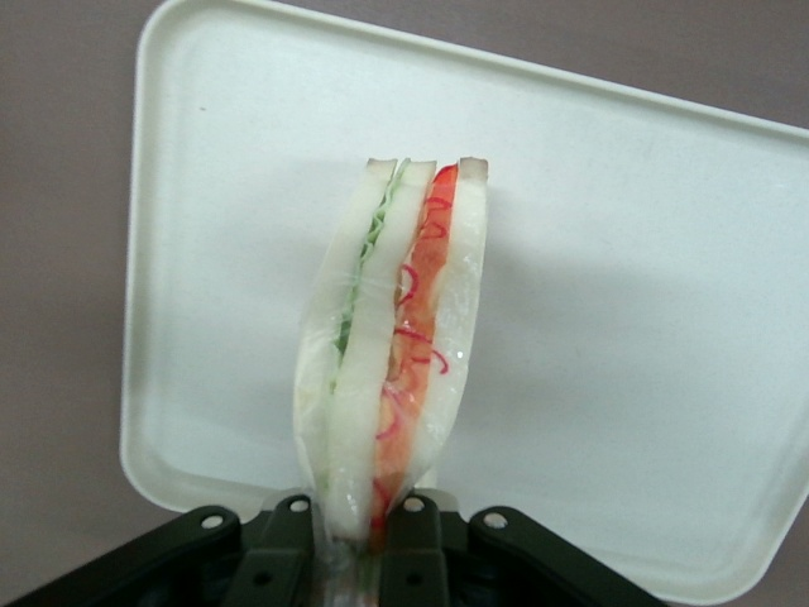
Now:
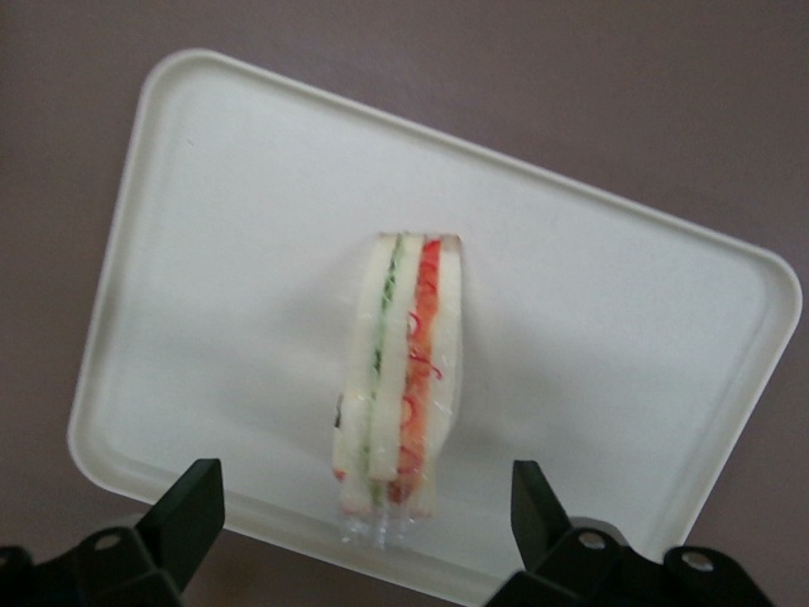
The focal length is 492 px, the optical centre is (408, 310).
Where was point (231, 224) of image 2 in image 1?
[266, 202]
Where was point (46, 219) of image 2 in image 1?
[50, 223]
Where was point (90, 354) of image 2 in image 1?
[128, 370]
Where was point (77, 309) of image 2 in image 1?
[105, 321]
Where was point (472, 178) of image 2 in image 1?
[546, 111]
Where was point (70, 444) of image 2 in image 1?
[124, 467]
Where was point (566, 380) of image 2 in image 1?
[669, 333]
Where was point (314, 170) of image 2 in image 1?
[355, 124]
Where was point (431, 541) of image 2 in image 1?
hidden
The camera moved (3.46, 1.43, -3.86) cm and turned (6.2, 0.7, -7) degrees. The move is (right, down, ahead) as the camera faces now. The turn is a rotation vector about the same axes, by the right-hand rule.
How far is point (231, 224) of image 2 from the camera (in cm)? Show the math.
In image 1: (266, 202)
Lens distortion: small
Without the rotation = (266, 202) rotated by (-6.2, -0.7, 7) degrees = (273, 240)
Shift in x = 273 - 231 = 42 px
Pixels from centre = 273 - 408 = -135 px
Depth = (focal length * move right - pixels from centre * move ahead) / shift = (492 * 3.46 - (-135) * (-3.86)) / 42 = (1702.32 - 521.1) / 42 = 1181.22 / 42 = 28.1 cm
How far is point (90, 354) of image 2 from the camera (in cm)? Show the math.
In image 1: (128, 370)
Lens distortion: small
Without the rotation = (128, 370) rotated by (-6.2, -0.7, 7) degrees = (107, 389)
Shift in y = 389 - 354 = 35 px
Pixels from centre = 389 - 310 = 79 px
Depth = (focal length * move down - pixels from centre * move ahead) / shift = (492 * 1.43 - 79 * (-3.86)) / 35 = (703.56 - (-304.94)) / 35 = 1008.5 / 35 = 28.8 cm
